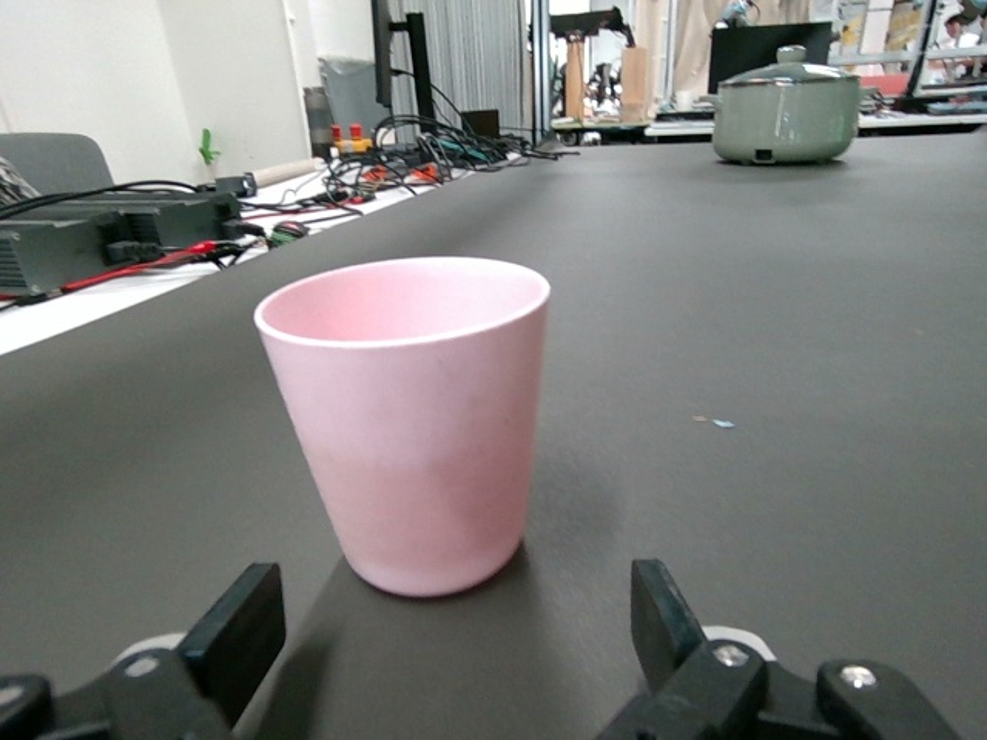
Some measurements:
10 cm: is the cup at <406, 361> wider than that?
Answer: No.
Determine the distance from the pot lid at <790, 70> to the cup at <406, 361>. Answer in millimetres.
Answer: ~1237 mm.
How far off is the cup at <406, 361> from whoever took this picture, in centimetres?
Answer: ~12.8 cm.
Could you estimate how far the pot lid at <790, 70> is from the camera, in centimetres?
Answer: ~108.3 cm.
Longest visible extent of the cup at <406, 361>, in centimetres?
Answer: ~10.1 cm.
